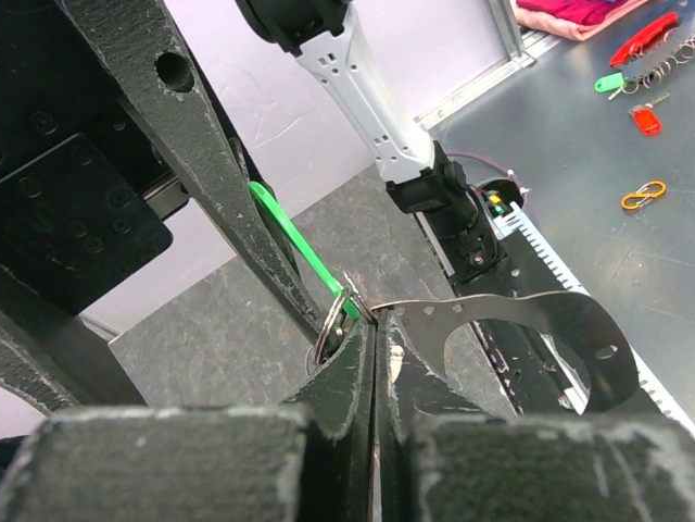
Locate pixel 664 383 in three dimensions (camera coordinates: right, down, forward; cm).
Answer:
(29.3, 11.3, 41.0)

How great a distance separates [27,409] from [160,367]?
8.80 inches

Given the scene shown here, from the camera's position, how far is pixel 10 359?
10.3 centimetres

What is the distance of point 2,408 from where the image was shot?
0.813 metres

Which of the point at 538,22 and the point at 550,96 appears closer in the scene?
the point at 550,96

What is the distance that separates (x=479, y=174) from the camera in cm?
70.6

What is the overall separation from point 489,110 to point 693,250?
42.2 centimetres

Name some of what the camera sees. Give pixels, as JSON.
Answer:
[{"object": "keyring", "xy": [523, 326]}, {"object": "green key", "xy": [304, 250]}]

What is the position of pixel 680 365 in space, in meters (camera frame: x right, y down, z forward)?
(0.309, 0.097, 0.410)

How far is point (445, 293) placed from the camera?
61.4 cm

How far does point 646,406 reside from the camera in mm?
407

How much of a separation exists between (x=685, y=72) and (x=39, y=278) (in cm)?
76.0

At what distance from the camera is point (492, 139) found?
2.419 ft

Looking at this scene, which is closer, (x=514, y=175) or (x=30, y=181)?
(x=30, y=181)

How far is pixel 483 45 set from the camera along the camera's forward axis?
0.815m

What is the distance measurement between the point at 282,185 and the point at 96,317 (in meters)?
0.501

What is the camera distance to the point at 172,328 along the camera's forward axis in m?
0.927

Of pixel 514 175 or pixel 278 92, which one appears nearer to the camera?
pixel 514 175
